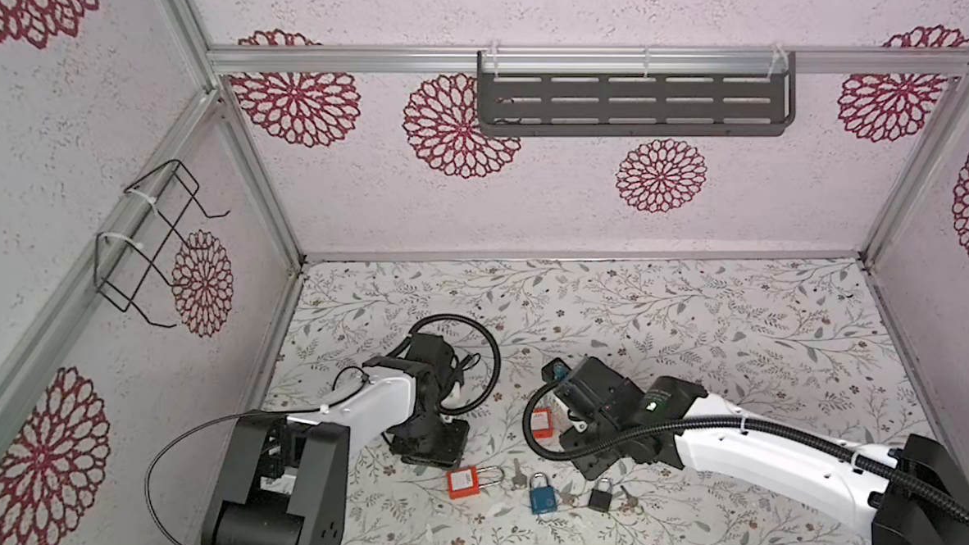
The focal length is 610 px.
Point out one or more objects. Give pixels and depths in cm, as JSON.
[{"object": "black small padlock", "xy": [602, 501], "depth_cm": 91.5}]
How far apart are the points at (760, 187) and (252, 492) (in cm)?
100.6
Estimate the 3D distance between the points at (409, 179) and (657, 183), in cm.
46.6
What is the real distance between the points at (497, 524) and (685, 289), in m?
0.572
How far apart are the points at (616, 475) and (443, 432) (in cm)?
28.4
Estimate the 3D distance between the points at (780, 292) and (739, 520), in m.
0.477
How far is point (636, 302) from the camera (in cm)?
116.7
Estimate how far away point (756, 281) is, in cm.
120.7
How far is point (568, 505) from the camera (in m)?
0.913
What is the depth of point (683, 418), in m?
0.578
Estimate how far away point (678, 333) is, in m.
1.118
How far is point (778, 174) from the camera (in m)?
1.148
